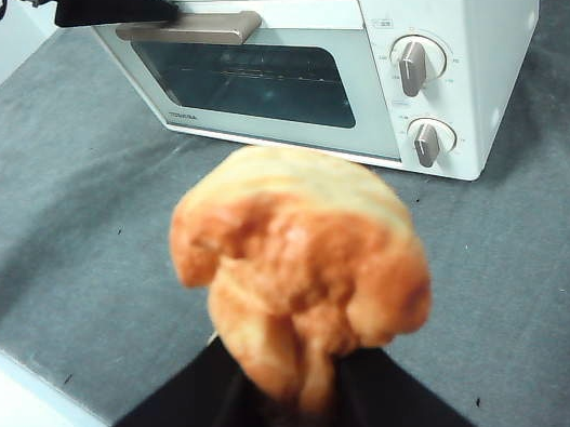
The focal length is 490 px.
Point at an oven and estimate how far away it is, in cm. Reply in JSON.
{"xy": [476, 39], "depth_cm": 30.5}
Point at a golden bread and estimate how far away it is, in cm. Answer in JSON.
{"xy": [297, 266], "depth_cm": 7.9}
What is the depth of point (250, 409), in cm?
8.9
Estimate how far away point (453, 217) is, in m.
0.412
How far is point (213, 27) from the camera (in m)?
0.358
